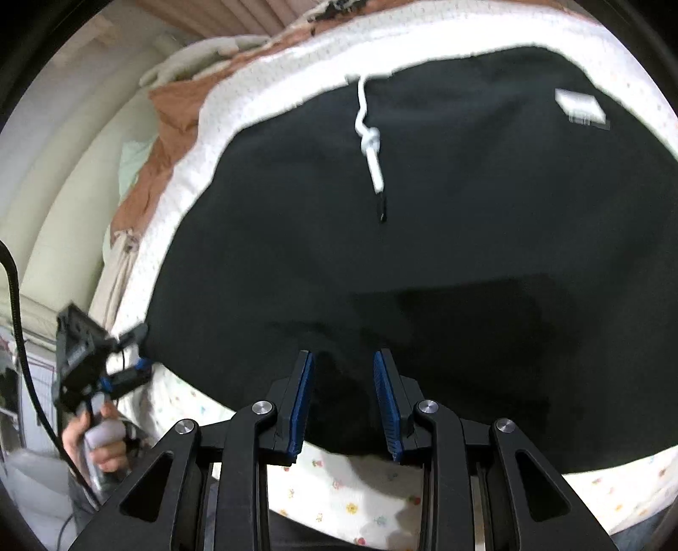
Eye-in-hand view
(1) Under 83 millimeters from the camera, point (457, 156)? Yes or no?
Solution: no
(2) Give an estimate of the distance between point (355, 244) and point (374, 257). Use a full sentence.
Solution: Point (355, 244) and point (374, 257) sit about 14 millimeters from each other.
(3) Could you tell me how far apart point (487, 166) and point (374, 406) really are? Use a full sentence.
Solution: The straight-line distance between point (487, 166) and point (374, 406) is 145 millimeters.
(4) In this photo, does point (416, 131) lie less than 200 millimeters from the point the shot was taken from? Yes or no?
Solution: yes
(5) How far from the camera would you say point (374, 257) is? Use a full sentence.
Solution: Point (374, 257) appears at a camera distance of 130 millimeters.
